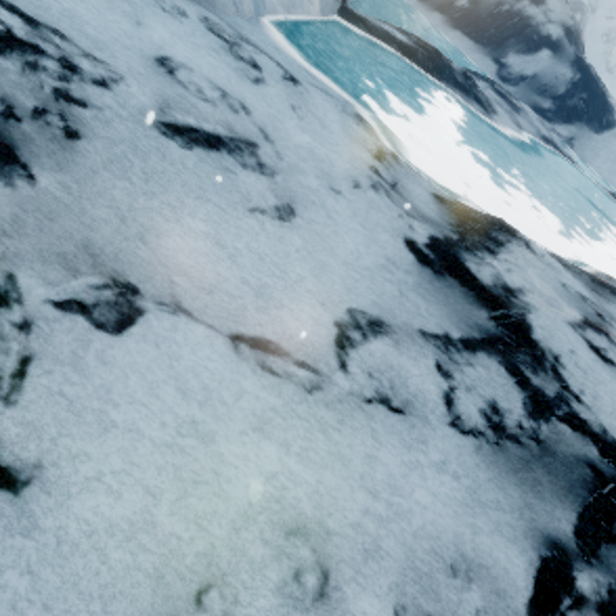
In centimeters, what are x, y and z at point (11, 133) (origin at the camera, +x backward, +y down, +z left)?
(-447, -119, 197)

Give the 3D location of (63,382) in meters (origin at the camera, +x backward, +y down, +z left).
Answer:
(-3.55, 0.35, 1.22)

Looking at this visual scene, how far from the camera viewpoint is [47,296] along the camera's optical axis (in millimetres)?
3802

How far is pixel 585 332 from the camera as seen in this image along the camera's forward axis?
8257 millimetres

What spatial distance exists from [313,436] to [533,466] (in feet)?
7.21

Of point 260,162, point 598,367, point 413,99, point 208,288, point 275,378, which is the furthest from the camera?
point 413,99

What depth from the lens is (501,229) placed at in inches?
410

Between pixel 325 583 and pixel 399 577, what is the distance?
22.4 inches

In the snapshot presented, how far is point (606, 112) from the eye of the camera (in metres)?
36.8

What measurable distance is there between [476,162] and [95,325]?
1561 centimetres

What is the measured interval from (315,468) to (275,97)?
598 centimetres

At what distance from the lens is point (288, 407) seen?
4.49 m

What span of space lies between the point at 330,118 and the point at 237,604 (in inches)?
312

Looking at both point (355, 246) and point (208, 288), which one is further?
point (355, 246)

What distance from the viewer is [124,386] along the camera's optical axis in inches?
148

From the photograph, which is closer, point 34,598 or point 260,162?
point 34,598

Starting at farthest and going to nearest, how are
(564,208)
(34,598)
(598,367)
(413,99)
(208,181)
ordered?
(564,208) → (413,99) → (598,367) → (208,181) → (34,598)

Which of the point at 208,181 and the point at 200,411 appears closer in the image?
the point at 200,411

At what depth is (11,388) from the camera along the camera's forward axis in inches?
132

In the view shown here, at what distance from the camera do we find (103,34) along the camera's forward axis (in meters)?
6.76

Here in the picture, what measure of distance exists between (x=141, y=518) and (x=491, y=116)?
23.1 m

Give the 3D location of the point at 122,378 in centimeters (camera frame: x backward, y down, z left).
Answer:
(-379, 35, 100)

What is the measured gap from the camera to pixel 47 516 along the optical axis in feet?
10.1
